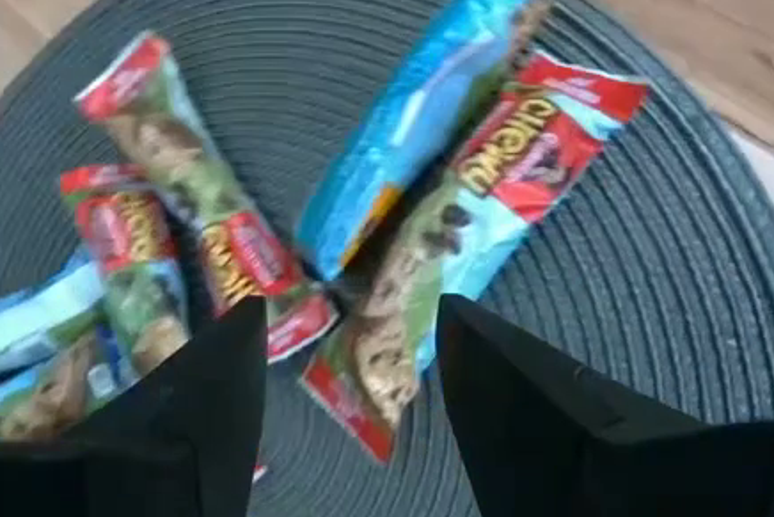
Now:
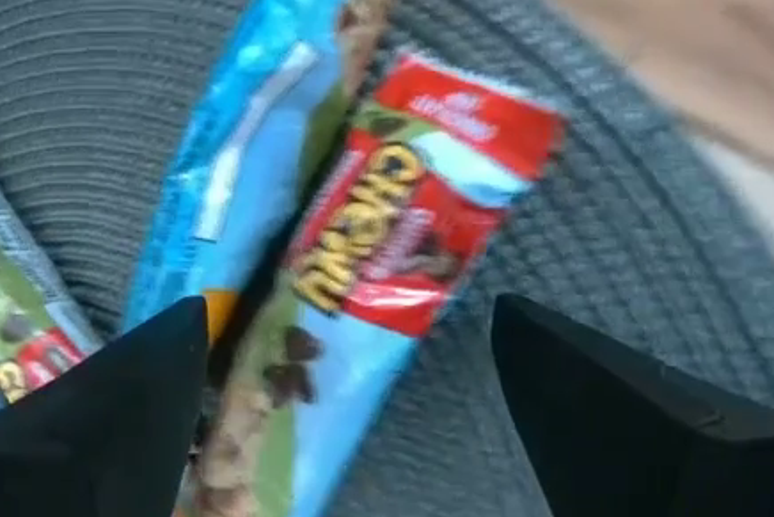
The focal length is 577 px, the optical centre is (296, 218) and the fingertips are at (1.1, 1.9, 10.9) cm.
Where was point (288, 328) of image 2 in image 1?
[447, 206]
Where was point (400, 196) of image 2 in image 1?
[539, 125]
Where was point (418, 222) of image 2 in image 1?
[548, 142]
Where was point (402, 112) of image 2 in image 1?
[537, 85]
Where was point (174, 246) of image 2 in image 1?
[376, 146]
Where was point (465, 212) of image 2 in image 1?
[580, 139]
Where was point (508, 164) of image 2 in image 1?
[611, 115]
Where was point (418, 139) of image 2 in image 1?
[552, 97]
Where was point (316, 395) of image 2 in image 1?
[462, 249]
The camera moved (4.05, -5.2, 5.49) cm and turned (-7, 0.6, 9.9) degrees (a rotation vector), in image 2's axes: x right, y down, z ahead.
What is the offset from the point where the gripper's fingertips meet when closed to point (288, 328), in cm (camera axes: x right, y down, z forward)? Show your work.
In image 1: (447, 206)
Lens distortion: small
Without the rotation = (447, 206) rotated by (7, -0.6, -9.9) degrees = (432, 110)
Disparity in y = 110 - 328 = -218 px
Pixels from centre = 110 - 218 = -108 px
Depth = (focal length * move down - pixels from centre * move ahead) / disparity = (577 * (-5.2) - (-108) * 5.49) / (-218) = (-3000.4 - (-592.92)) / (-218) = -2407.48 / (-218) = 11.0 cm
Right of the camera = (x - centre x) * depth / focal length = (288 - 296) * 11.0 / 577 = -0.2 cm
Down from the camera = (y - centre y) * depth / focal length = (328 - 218) * 11.0 / 577 = 2.1 cm
Offset = (right, down, depth) - fingertips = (-0.2, 2.1, 11.0) - (1.1, 1.9, 10.9) = (-1.3, 0.2, 0.1) cm
Between the fingers? yes
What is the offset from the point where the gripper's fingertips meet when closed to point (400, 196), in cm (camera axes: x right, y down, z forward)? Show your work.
In image 1: (539, 125)
Lens distortion: small
Without the rotation = (539, 125) rotated by (7, -0.6, -9.9) degrees = (513, 10)
Disparity in y = 10 - 196 = -186 px
Pixels from centre = 10 - 218 = -208 px
Depth = (focal length * move down - pixels from centre * move ahead) / disparity = (577 * (-5.2) - (-208) * 5.49) / (-186) = (-3000.4 - (-1141.92)) / (-186) = -1858.48 / (-186) = 10.0 cm
Right of the camera = (x - centre x) * depth / focal length = (400 - 296) * 10.0 / 577 = 1.8 cm
Down from the camera = (y - centre y) * depth / focal length = (196 - 218) * 10.0 / 577 = -0.4 cm
Offset = (right, down, depth) - fingertips = (1.8, -0.4, 10.0) - (1.1, 1.9, 10.9) = (0.7, -2.3, -0.9) cm
Between the fingers? no
